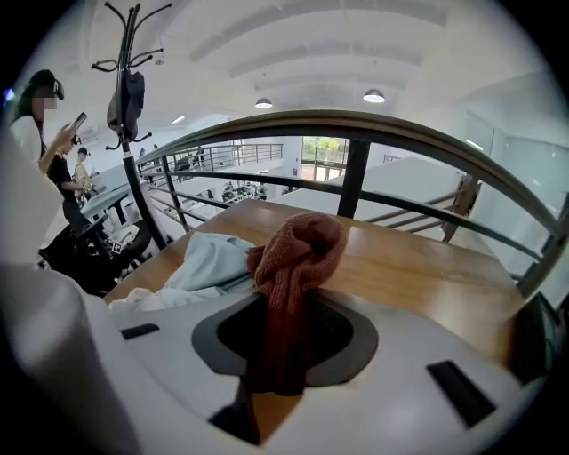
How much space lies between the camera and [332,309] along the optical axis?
0.069m

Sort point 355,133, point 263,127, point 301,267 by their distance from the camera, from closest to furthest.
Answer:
point 301,267
point 355,133
point 263,127

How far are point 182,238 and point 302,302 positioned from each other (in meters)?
0.326

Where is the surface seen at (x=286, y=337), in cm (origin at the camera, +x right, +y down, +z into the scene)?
(0.1, 8.3, 8.1)

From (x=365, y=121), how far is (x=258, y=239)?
0.412 m

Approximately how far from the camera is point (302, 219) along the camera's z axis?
10.1 centimetres

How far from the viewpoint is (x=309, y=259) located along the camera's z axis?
0.100 m

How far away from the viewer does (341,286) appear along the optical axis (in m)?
0.191

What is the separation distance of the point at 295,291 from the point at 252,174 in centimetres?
55.8

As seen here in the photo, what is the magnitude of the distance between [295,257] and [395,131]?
0.418 metres

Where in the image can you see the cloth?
(297, 258)

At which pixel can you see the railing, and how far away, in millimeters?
[355, 178], 372 millimeters

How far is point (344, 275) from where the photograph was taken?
21.0 cm

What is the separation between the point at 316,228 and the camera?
0.334 feet

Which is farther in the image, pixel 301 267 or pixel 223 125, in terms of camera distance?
pixel 223 125

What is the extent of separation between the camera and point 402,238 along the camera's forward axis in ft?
0.935

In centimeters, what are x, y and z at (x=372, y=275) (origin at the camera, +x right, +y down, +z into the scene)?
(15.2, 9.2, 20.3)

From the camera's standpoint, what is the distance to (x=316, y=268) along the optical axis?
0.097 meters

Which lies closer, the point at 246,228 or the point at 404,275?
the point at 404,275
